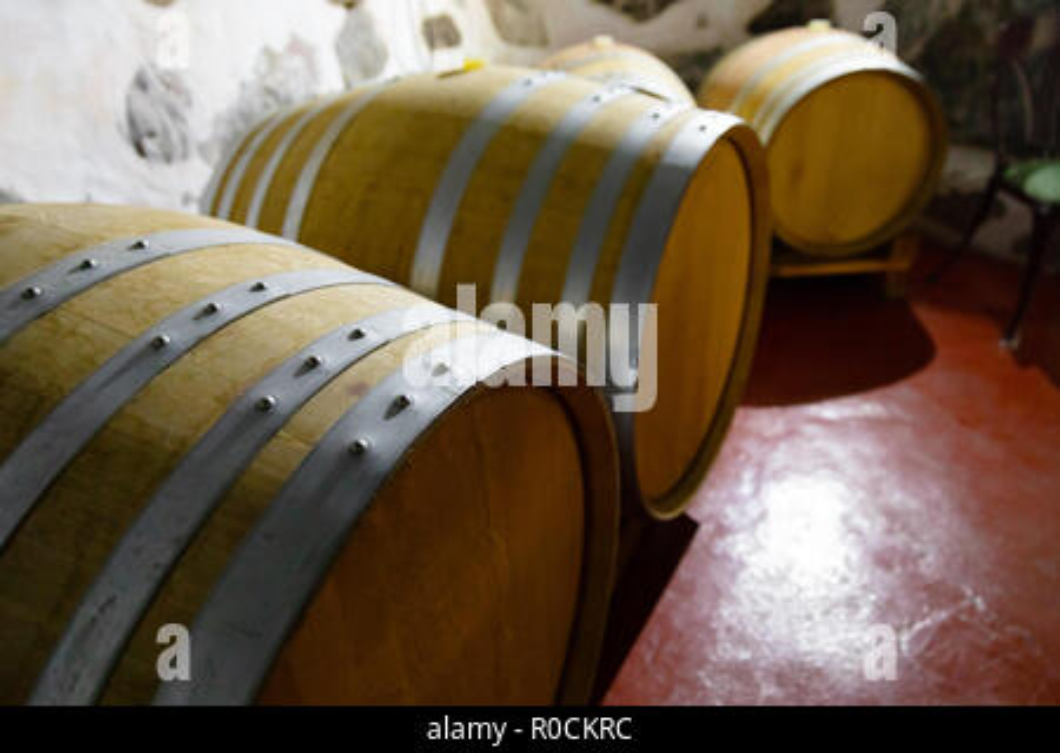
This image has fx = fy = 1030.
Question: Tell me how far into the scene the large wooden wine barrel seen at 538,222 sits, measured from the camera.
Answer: 159.9 centimetres

